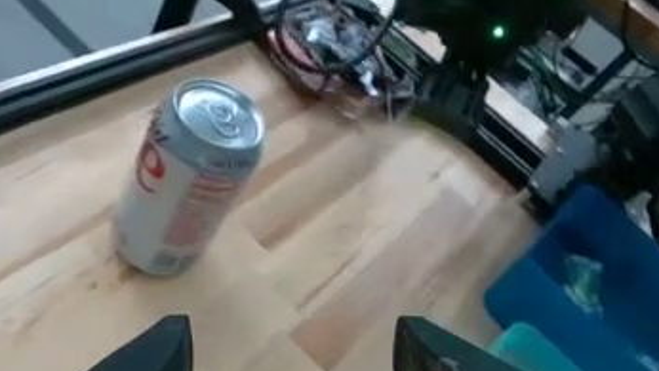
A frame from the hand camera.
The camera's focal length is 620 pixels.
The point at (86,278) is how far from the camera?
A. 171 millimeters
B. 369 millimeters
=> B
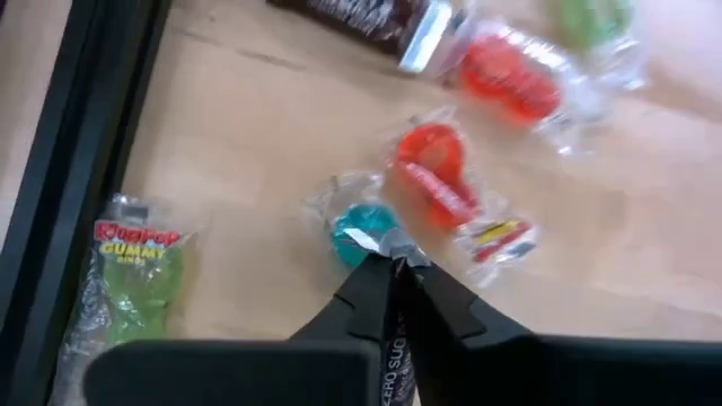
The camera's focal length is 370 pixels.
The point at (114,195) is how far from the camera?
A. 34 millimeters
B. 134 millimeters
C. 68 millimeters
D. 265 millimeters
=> B
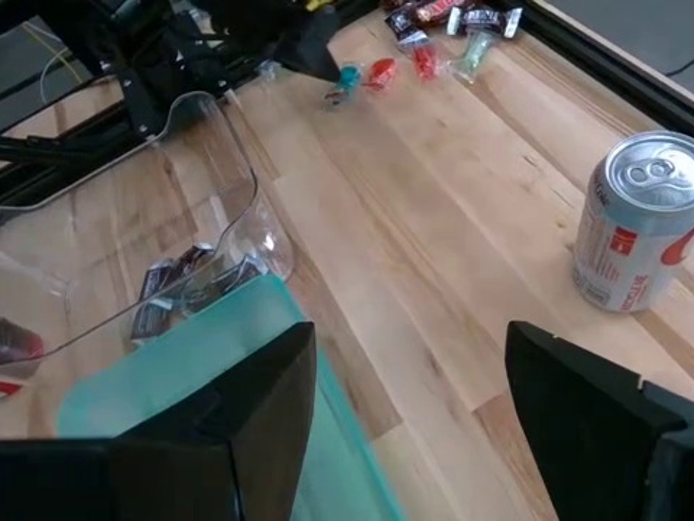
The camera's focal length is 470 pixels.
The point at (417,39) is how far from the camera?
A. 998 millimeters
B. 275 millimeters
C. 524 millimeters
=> C
